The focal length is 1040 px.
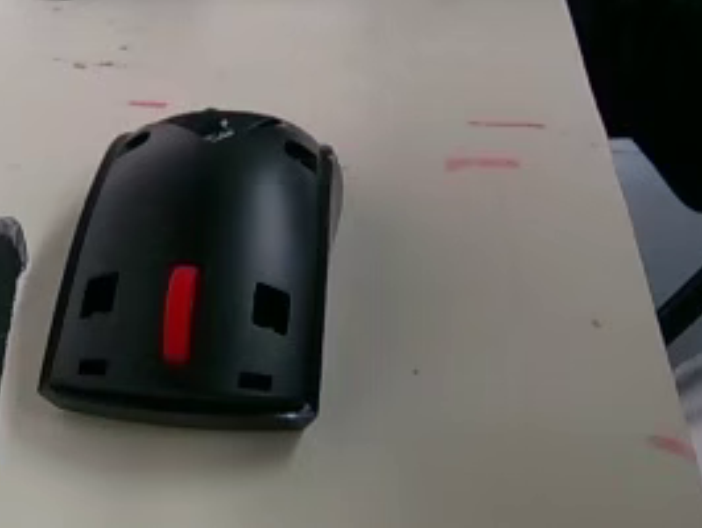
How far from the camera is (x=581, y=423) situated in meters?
0.232

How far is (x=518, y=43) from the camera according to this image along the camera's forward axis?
345 millimetres

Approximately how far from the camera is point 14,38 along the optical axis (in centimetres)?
33.9

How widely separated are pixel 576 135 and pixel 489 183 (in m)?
0.036

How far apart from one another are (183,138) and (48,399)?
0.231 ft

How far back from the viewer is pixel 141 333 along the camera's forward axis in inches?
8.50

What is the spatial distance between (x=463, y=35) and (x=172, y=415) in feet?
0.619

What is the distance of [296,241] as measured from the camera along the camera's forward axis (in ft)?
0.771

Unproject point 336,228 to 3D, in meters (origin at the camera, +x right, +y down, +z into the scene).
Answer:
(-0.004, -0.010, 0.275)

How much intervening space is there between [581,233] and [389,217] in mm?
50

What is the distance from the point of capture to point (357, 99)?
0.319m

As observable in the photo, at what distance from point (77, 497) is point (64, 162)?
0.112m

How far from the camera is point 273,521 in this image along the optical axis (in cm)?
21.1

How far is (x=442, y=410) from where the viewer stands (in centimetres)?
23.3

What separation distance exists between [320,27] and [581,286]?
140 mm

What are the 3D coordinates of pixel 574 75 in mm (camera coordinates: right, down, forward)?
(71, -61, 333)

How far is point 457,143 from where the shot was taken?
0.305 m

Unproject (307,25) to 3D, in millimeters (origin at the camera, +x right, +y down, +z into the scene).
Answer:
(-15, -82, 350)
